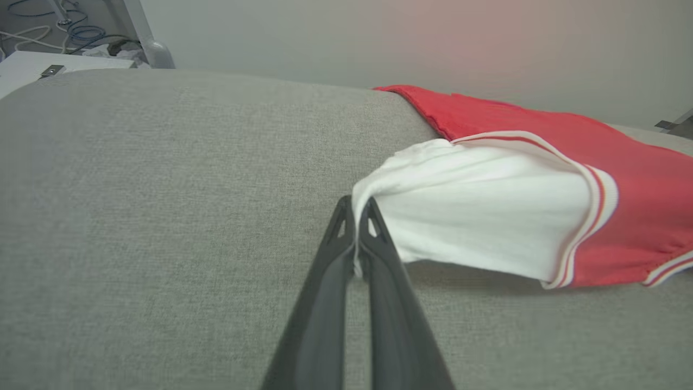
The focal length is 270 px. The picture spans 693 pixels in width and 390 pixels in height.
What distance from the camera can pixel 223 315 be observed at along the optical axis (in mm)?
145

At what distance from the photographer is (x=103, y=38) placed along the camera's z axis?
2.654ft

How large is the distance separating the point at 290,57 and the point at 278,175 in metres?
0.385

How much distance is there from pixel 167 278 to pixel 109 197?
0.249ft

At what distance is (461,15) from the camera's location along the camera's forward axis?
42.2cm

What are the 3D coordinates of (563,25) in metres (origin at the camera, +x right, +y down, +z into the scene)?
(0.371, -0.289, 0.424)

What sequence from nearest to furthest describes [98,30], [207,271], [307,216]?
[207,271] → [307,216] → [98,30]

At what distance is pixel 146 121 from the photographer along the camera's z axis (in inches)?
8.50

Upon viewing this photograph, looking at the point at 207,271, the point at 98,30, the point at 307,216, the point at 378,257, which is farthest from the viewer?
the point at 98,30

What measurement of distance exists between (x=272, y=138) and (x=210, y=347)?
0.155 m

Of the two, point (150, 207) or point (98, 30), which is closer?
point (150, 207)

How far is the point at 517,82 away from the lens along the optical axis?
518mm

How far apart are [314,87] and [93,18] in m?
1.185

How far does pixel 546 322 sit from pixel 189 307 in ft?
0.725

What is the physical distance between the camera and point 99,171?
18.2cm

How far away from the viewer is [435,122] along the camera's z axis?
0.274m

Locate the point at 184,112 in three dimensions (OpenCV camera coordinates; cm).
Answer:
(-14.4, -7.4, 22.9)

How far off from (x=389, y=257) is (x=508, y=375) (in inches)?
5.63

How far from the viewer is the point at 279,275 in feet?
0.528

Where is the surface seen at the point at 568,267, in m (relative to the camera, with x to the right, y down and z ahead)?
(0.121, 0.040, 0.141)

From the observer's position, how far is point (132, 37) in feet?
2.667

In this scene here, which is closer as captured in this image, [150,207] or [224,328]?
[224,328]
